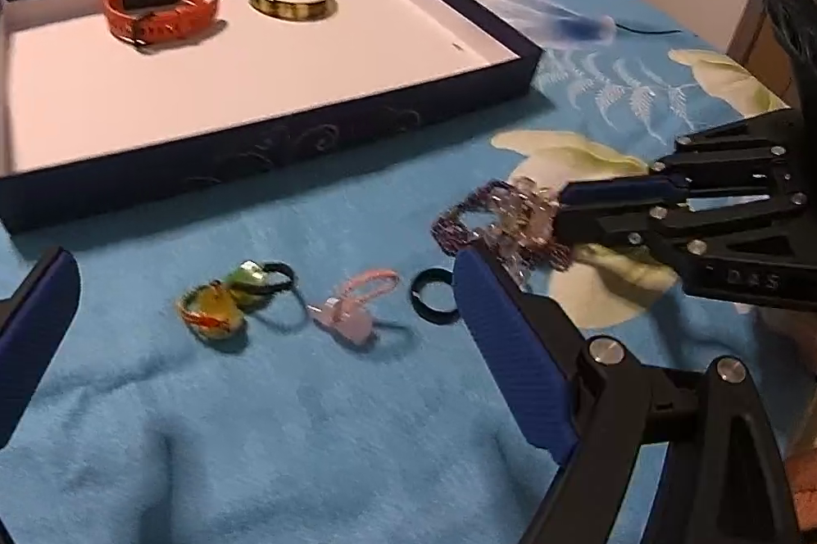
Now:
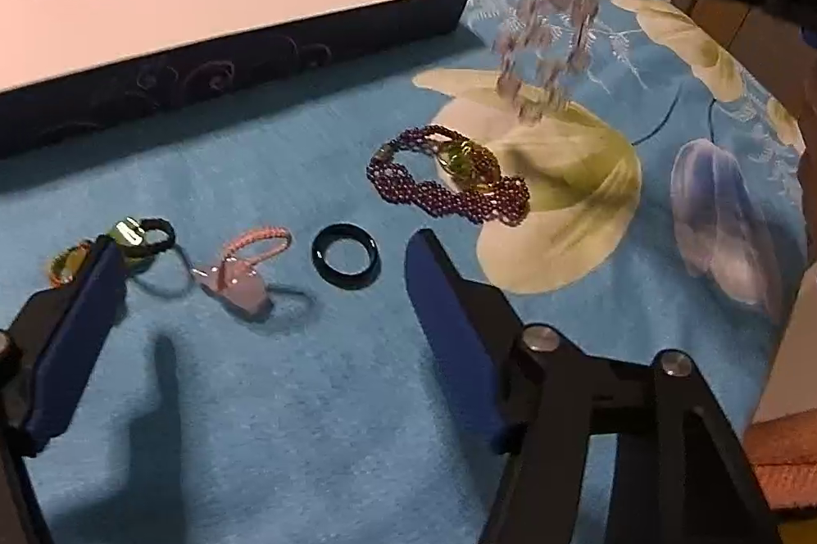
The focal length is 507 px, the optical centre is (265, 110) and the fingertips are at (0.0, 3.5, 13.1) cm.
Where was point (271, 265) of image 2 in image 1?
[376, 304]
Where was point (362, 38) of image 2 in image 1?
[448, 103]
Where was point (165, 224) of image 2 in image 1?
[284, 268]
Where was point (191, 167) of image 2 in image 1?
[302, 219]
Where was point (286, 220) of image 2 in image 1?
[388, 265]
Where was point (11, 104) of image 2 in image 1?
[143, 159]
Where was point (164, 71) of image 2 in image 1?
[279, 134]
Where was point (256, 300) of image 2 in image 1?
[363, 333]
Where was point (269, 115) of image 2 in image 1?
[368, 173]
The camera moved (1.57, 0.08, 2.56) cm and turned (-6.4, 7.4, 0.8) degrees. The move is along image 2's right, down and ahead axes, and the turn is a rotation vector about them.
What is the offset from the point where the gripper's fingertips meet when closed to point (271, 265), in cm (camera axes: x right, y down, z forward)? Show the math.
In image 1: (376, 304)
Lens distortion: too large to triangulate
Depth by eye ~ 15.5 cm
Right of the camera ~ 0.2 cm
Down from the camera ~ 4.9 cm
From the fingertips = (right, down, depth) - fingertips = (0.2, 4.9, 15.5) - (0.0, 3.5, 13.1) = (0.2, 1.4, 2.4) cm
Would closing now pinch that exact spot? no
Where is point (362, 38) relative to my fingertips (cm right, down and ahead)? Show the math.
In image 1: (448, 103)
Lens distortion: too large to triangulate
Depth by eye ~ 22.9 cm
Right of the camera = (x - centre x) * depth / focal length = (362 - 265) * 22.9 / 507 = 4.4 cm
Down from the camera = (y - centre y) * depth / focal length = (38 - 110) * 22.9 / 507 = -3.3 cm
From the fingertips = (right, down, depth) - fingertips = (4.4, -3.3, 22.9) - (0.0, 3.5, 13.1) = (4.4, -6.8, 9.8) cm
Would closing now pinch that exact spot? no
